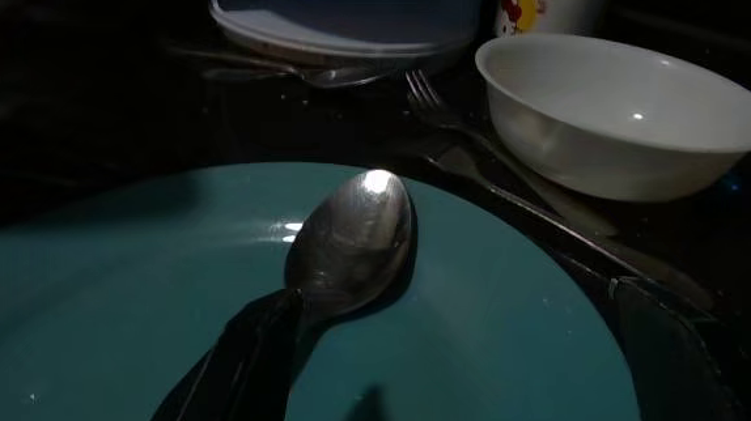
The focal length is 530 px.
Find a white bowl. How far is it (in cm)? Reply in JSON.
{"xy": [628, 111], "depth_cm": 31.9}
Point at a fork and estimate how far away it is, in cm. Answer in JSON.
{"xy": [437, 109], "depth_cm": 32.2}
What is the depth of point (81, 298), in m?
0.158
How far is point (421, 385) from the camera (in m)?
0.148
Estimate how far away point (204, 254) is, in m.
0.182
